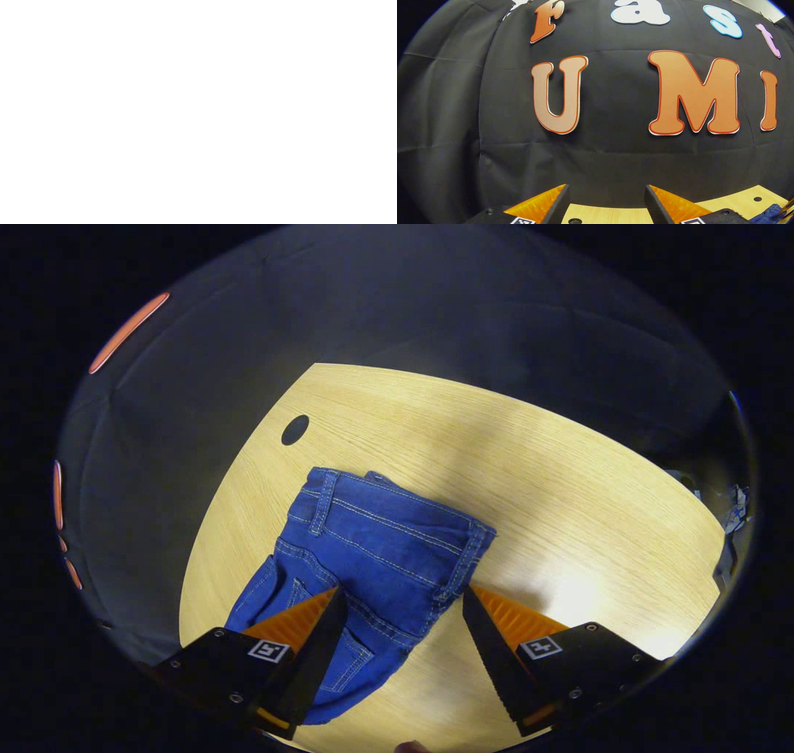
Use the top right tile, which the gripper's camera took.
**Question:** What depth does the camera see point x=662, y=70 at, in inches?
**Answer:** Around 17.4 in.

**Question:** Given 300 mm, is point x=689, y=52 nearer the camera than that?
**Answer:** no

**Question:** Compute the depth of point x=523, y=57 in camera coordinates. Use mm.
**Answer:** That's 596 mm.

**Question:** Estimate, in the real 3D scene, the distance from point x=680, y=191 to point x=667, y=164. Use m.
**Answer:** Around 0.172 m, point to point.

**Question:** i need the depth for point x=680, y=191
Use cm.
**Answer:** It's roughly 44.5 cm from the lens.

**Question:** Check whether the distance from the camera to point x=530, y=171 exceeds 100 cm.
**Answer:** no

